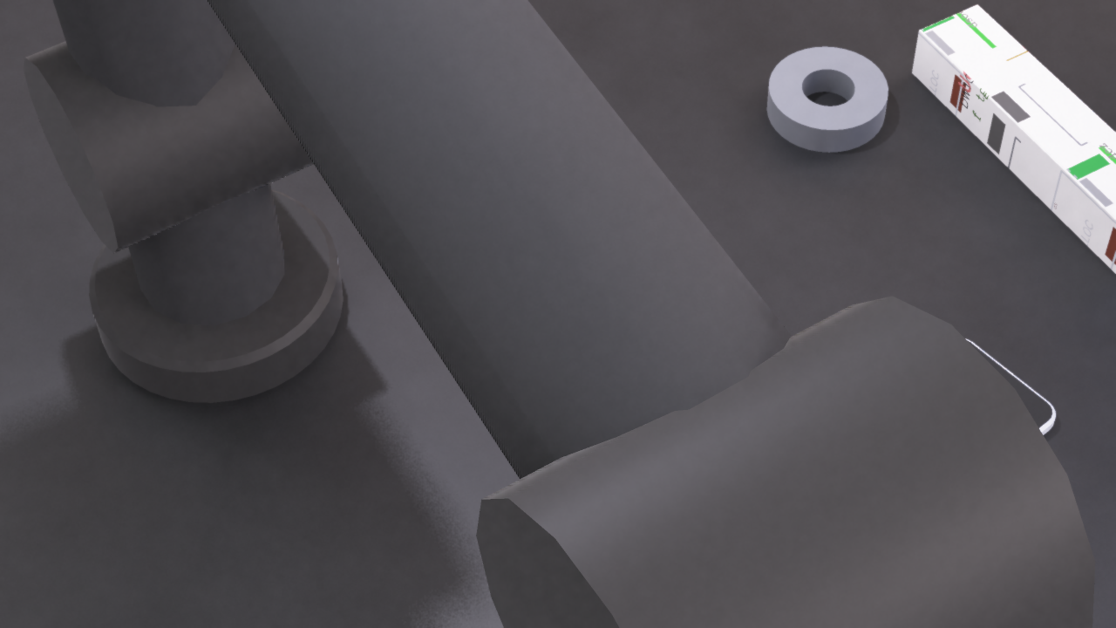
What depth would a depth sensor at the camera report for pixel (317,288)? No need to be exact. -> That's 106 centimeters.
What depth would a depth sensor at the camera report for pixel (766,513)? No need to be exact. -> That's 44 centimeters.
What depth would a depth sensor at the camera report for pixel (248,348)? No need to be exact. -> That's 103 centimeters.
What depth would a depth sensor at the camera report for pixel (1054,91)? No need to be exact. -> That's 114 centimeters.
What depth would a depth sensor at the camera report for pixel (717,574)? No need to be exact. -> That's 43 centimeters.
